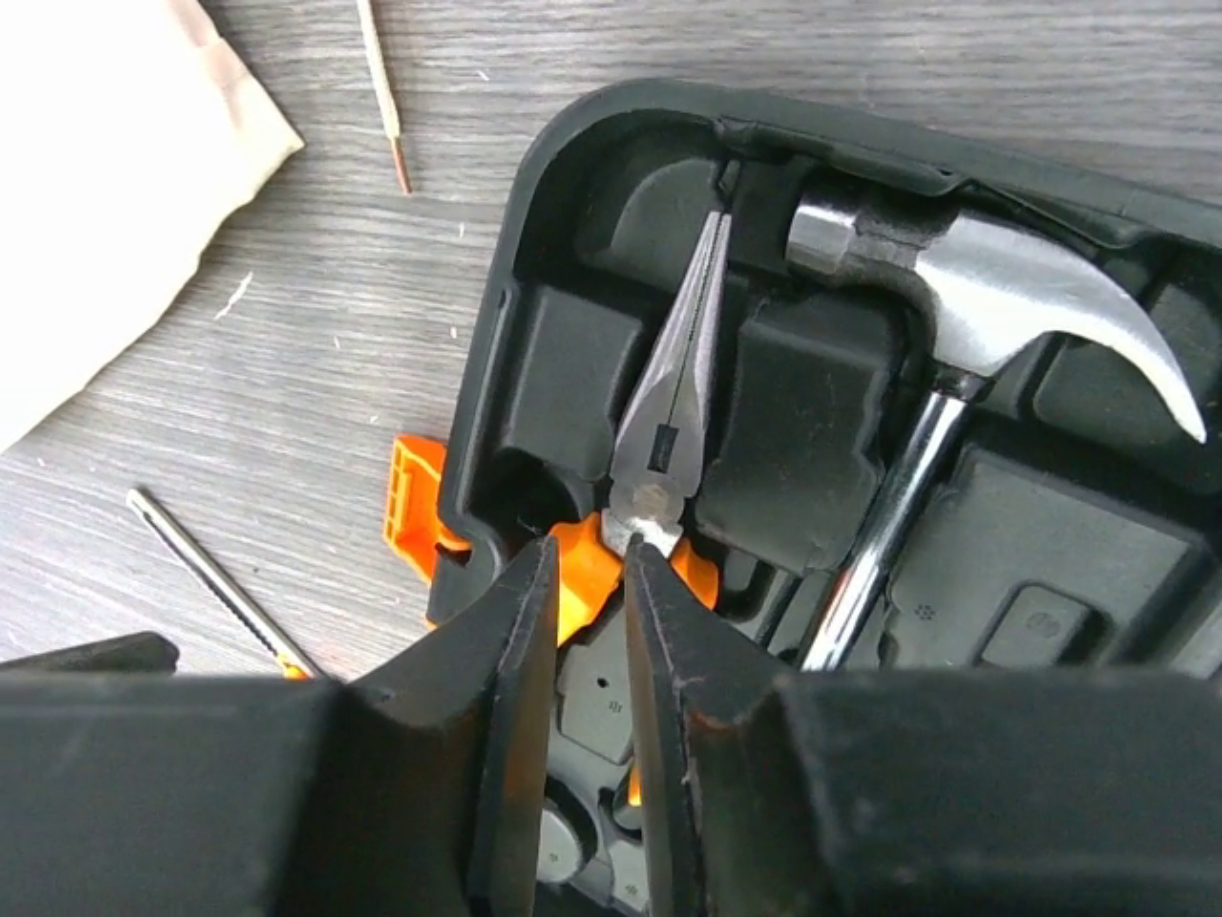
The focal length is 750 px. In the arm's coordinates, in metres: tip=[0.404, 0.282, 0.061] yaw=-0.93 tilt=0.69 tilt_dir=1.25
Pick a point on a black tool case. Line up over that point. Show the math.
Black tool case: at (1062, 549)
Spot straight below the gripper: (625, 525)
Offset right in the image ≈ 0.083 m
Offset up in the image ≈ 0.007 m (as if seen from straight overhead; perspective puts the point's pixel below the landing spot)
Image right, in the arm's axes = (cos(yaw), sin(yaw)) = (cos(-0.93), sin(-0.93)) = (0.598, -0.802)
Image up, in the arm's axes = (-sin(yaw), cos(yaw)) = (0.802, 0.598)
Move = offset right × image right + offset up × image up = 0.083 × (0.598, -0.802) + 0.007 × (0.802, 0.598) = (0.055, -0.062) m
Target = tip + move = (0.404, 0.282) + (0.055, -0.062) = (0.459, 0.220) m
Length of the move = √(0.055² + (-0.062)²) = 0.083 m
Lined up before the move (within 0.02 m)? 0.083 ≥ 0.02, so no
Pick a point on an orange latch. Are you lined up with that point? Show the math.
Orange latch: at (413, 530)
Spot straight below the gripper: (625, 525)
Offset right in the image ≈ -0.082 m
Offset up in the image ≈ -0.026 m
Image right, in the arm's axes = (cos(yaw), sin(yaw)) = (cos(-0.93), sin(-0.93)) = (0.598, -0.802)
Image up, in the arm's axes = (-sin(yaw), cos(yaw)) = (0.802, 0.598)
Move = offset right × image right + offset up × image up = -0.082 × (0.598, -0.802) + (-0.026) × (0.802, 0.598) = (-0.070, 0.050) m
Target = tip + move = (0.404, 0.282) + (-0.070, 0.050) = (0.334, 0.332) m
Length of the move = √((-0.070)² + 0.050²) = 0.086 m
Lined up (within 0.02 m)? 0.086 ≥ 0.02, so no
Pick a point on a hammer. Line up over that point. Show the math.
Hammer: at (990, 285)
Spot straight below the gripper: (625, 525)
Offset right in the image ≈ 0.064 m
Offset up in the image ≈ 0.053 m
Image right, in the arm's axes = (cos(yaw), sin(yaw)) = (cos(-0.93), sin(-0.93)) = (0.598, -0.802)
Image up, in the arm's axes = (-sin(yaw), cos(yaw)) = (0.802, 0.598)
Move = offset right × image right + offset up × image up = 0.064 × (0.598, -0.802) + 0.053 × (0.802, 0.598) = (0.081, -0.020) m
Target = tip + move = (0.404, 0.282) + (0.081, -0.020) = (0.485, 0.262) m
Length of the move = √(0.081² + (-0.020)²) = 0.083 m
Lined up before the move (within 0.02 m)? 0.083 ≥ 0.02, so no
